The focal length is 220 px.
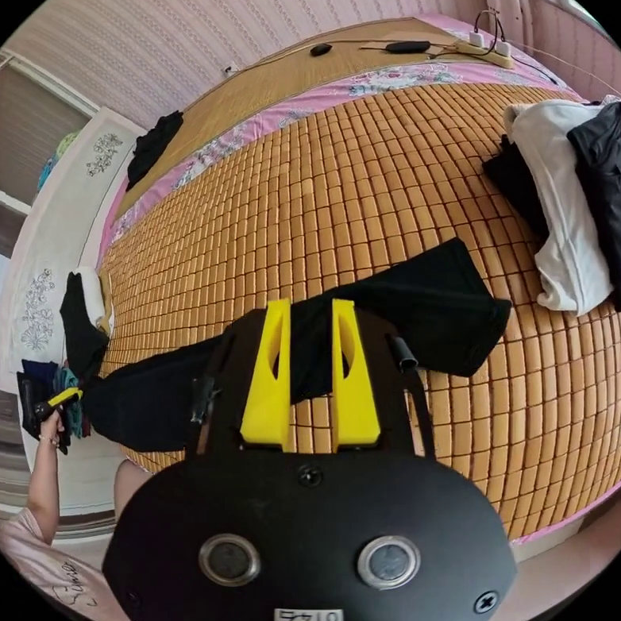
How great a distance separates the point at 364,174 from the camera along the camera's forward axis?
349mm

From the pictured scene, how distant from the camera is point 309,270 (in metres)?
0.352

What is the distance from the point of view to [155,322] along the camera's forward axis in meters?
0.516

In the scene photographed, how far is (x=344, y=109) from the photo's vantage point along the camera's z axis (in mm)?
413

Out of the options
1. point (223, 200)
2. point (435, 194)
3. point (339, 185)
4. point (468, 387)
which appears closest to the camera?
point (468, 387)

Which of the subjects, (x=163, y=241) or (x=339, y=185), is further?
(x=163, y=241)

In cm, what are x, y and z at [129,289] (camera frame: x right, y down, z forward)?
(-64.8, -6.9, 64.4)

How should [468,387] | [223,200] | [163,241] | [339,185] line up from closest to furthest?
[468,387] < [339,185] < [223,200] < [163,241]

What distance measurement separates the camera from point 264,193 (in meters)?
0.440

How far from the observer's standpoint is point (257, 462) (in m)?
0.048

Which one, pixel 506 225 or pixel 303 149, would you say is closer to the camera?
pixel 506 225

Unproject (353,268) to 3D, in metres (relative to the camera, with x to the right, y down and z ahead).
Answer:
(0.064, -0.062, 0.323)

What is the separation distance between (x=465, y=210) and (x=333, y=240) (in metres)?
0.214

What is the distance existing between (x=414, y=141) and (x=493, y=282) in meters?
0.296

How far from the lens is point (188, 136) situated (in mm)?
808

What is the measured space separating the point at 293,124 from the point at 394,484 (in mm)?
693

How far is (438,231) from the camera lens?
27.8 centimetres

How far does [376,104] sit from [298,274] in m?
0.464

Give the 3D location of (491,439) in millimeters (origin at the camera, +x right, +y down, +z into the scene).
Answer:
(221, 161, 192)

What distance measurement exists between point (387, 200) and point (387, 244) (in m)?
0.083

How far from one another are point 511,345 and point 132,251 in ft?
3.723

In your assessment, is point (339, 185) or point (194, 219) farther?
point (194, 219)

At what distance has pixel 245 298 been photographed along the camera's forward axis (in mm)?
400
